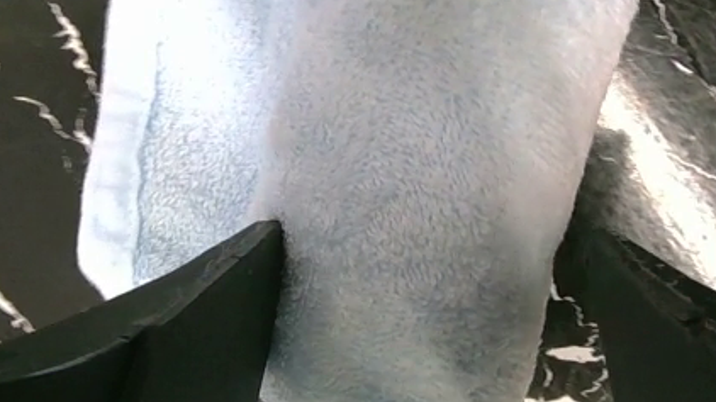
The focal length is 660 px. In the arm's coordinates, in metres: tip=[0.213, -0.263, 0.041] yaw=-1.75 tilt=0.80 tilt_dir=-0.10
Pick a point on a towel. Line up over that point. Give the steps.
Towel: pixel (399, 111)
Where the gripper would land: (436, 249)
Offset right in the image ~ -0.007 m
Offset up in the image ~ 0.030 m
Image right, in the arm's axes = (cos(yaw), sin(yaw)) = (cos(-1.75), sin(-1.75)) = (-0.178, -0.984)
Image up, in the arm's axes = (-sin(yaw), cos(yaw)) = (0.984, -0.178)
Move = offset right * image right + offset up * image up = -0.007 * (-0.178, -0.984) + 0.030 * (0.984, -0.178) = (0.031, 0.002) m
Target = tip + move = (0.213, -0.263) + (0.031, 0.002) = (0.244, -0.261) m
Distance to move = sqrt(0.031**2 + 0.002**2) = 0.031 m
Already lined up (within 0.02 m)? 0.031 >= 0.02, so no
